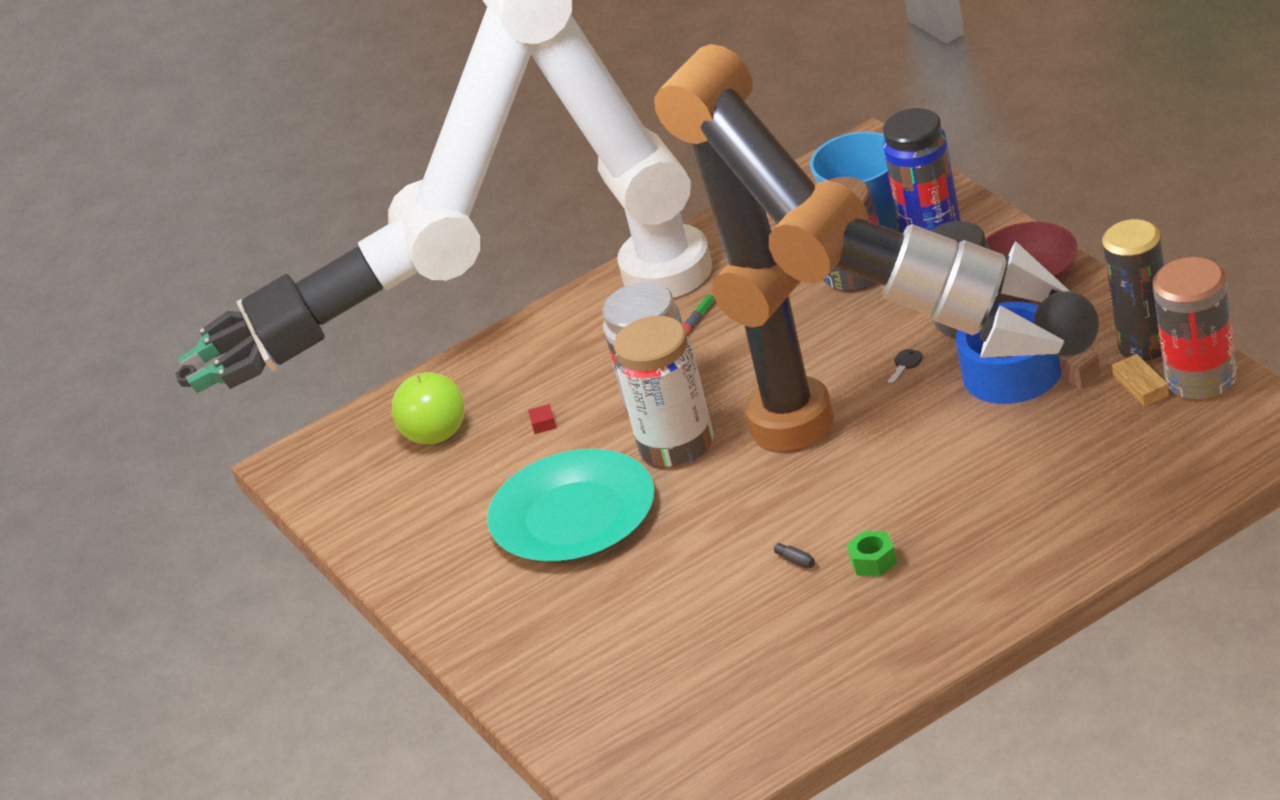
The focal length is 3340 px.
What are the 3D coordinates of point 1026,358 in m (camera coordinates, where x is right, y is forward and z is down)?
(0.360, 3.110, -0.039)

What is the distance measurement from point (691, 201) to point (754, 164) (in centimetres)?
223.8

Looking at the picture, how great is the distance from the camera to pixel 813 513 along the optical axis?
3.07 meters

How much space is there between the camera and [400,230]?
10.644 feet

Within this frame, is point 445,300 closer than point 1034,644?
No

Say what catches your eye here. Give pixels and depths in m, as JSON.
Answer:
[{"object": "ball", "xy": [1069, 321], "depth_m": 2.854}, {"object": "can", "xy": [1195, 328], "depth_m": 3.031}]

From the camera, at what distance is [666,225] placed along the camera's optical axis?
334.8 cm

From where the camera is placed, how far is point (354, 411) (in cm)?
333.9

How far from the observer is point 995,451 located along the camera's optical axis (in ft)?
10.13

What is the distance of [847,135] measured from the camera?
3.40 m

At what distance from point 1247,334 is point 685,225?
4.691 ft

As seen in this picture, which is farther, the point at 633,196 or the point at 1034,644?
the point at 633,196

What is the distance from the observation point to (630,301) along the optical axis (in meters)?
3.18

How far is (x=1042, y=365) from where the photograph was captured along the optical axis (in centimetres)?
312.3

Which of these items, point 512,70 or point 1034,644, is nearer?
point 1034,644

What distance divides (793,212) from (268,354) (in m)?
0.63

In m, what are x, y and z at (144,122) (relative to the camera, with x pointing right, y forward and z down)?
(-0.837, 5.645, -0.469)

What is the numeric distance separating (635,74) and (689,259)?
2.12 metres
